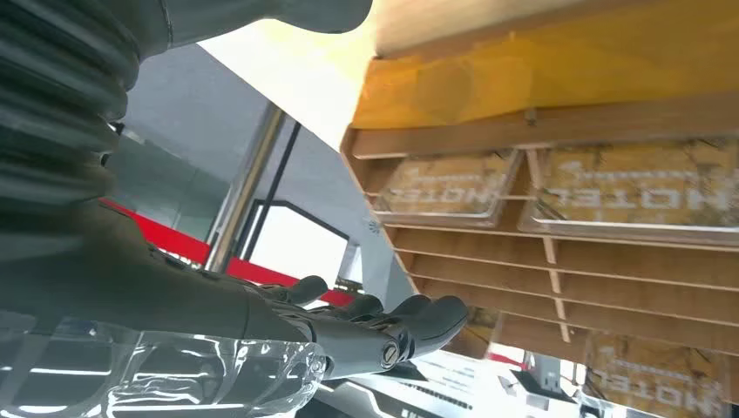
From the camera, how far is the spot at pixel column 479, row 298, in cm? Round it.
23cm.
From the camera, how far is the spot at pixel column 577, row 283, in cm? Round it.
19cm.
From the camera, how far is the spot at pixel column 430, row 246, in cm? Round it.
22cm.
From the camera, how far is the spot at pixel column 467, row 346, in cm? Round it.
22cm.
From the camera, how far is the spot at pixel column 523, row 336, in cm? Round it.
23cm.
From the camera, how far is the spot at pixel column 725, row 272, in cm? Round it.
14cm.
